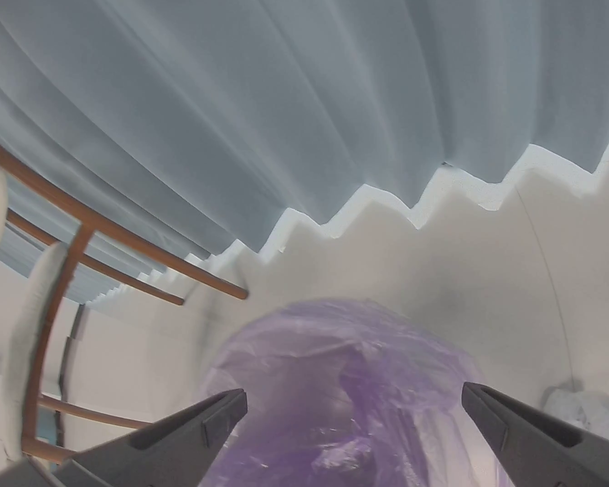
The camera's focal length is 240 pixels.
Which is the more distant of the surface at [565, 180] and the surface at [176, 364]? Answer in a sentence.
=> The surface at [176, 364] is further.
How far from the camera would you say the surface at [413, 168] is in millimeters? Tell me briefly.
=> Estimated at 360 mm.
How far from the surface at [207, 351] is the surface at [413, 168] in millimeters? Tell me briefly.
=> 643 mm or so.
